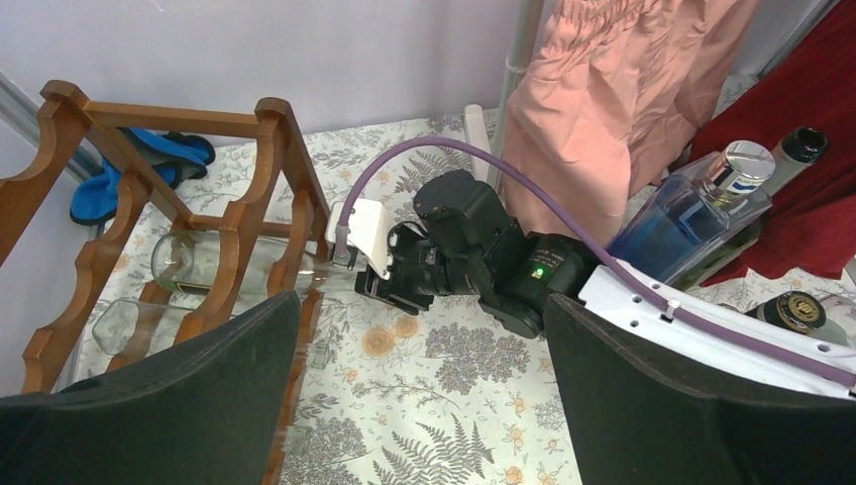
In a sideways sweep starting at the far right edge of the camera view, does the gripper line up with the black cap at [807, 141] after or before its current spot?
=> before
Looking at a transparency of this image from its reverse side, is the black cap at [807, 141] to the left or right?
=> left
